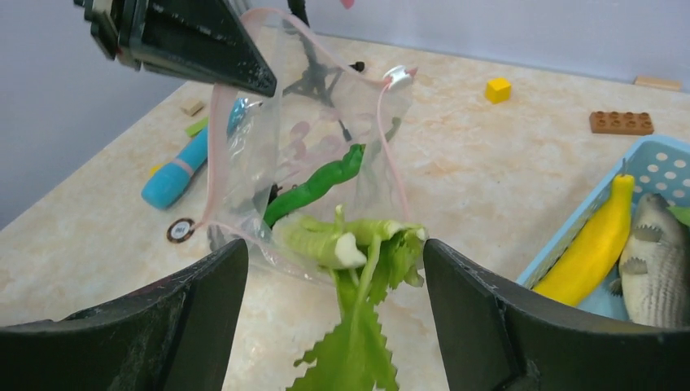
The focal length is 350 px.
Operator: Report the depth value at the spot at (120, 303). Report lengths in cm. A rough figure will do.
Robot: 8
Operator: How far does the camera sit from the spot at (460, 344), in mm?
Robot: 104
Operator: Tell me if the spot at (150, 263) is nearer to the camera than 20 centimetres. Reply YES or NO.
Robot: NO
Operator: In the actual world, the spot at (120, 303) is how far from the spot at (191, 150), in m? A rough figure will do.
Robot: 0.49
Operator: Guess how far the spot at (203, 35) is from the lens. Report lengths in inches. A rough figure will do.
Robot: 8
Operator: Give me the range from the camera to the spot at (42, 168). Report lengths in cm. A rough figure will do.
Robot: 62
